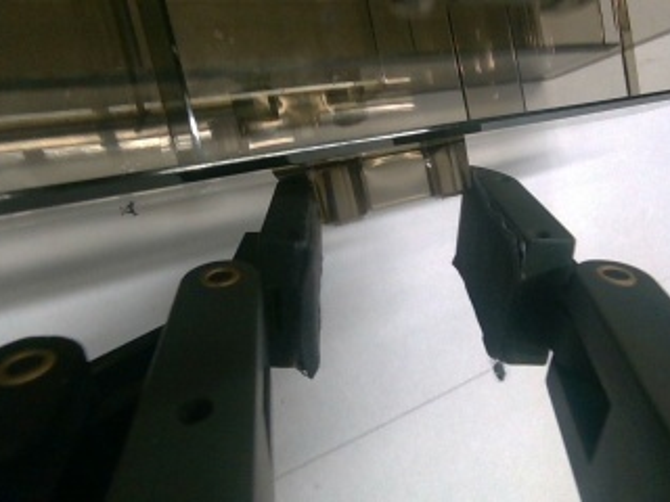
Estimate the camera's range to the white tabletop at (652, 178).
Depth: 0.215m.
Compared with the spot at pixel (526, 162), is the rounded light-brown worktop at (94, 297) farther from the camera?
I don't see any rounded light-brown worktop in this image.
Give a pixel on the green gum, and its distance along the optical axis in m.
I can't see the green gum here.
